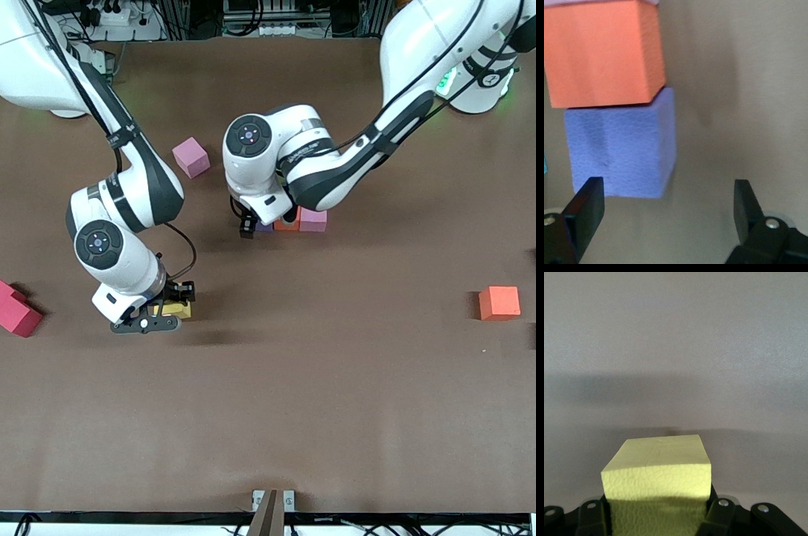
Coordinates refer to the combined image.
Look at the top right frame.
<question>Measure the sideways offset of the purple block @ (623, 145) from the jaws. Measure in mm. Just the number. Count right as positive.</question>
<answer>-27</answer>
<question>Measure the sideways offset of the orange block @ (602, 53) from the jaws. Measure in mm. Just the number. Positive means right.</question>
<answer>-38</answer>
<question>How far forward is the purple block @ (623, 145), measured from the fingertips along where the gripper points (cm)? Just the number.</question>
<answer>1.1</answer>
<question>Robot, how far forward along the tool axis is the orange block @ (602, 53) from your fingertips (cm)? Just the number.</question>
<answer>0.9</answer>
